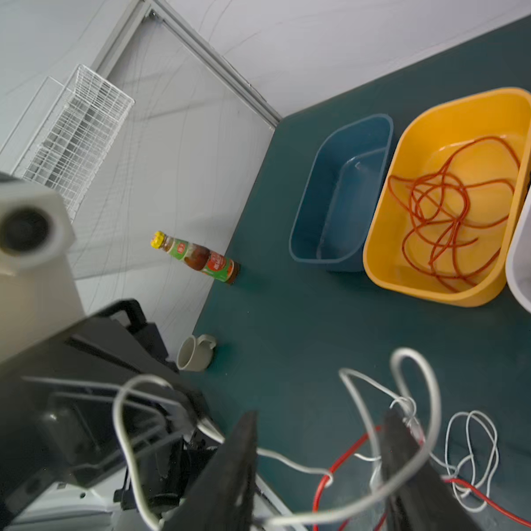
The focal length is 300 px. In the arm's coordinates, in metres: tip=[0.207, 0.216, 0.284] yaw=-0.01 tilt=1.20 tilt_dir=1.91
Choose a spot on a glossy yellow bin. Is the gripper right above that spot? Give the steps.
Glossy yellow bin: at (378, 257)
Where the gripper would land: (515, 462)
Offset right in the picture ≈ -0.079 m
Offset up in the picture ≈ 0.216 m
Picture right, in the arm's axes = (cos(yaw), sin(yaw)) = (cos(-0.01), sin(-0.01)) = (1.000, -0.010)
Picture up, in the arm's axes = (-sin(yaw), cos(yaw)) = (0.010, 1.000)
Move = offset right · picture right + offset up · picture up = -0.079 · (1.000, -0.010) + 0.216 · (0.010, 1.000) = (-0.077, 0.217) m
New position = tip + move = (0.207, 0.216) + (-0.077, 0.217) = (0.130, 0.433) m
Distance to move = √((-0.077)² + 0.217²) = 0.230 m
Lined up (within 0.02 m)? 0.230 ≥ 0.02, so no
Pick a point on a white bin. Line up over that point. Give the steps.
White bin: at (523, 275)
Where the gripper would land: (515, 462)
Offset right in the picture ≈ 0.062 m
Offset up in the picture ≈ 0.133 m
Picture right, in the arm's axes = (cos(yaw), sin(yaw)) = (cos(-0.01), sin(-0.01)) = (1.000, -0.010)
Picture up, in the arm's axes = (-sin(yaw), cos(yaw)) = (0.010, 1.000)
Move = offset right · picture right + offset up · picture up = 0.062 · (1.000, -0.010) + 0.133 · (0.010, 1.000) = (0.063, 0.132) m
New position = tip + move = (0.207, 0.216) + (0.063, 0.132) = (0.270, 0.348) m
Distance to move = √(0.063² + 0.132²) = 0.146 m
Lined up before moving (within 0.02 m)? 0.146 ≥ 0.02, so no
